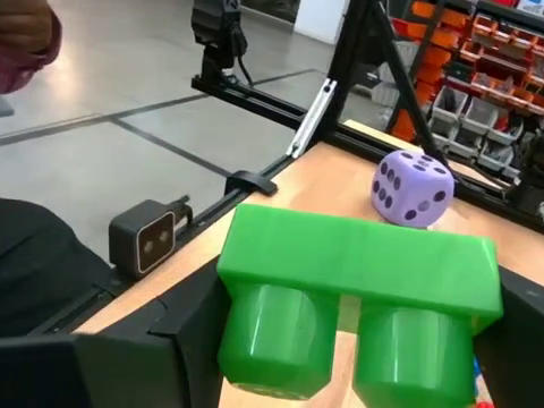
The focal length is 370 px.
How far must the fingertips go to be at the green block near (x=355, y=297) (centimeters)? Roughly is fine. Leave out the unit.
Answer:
3
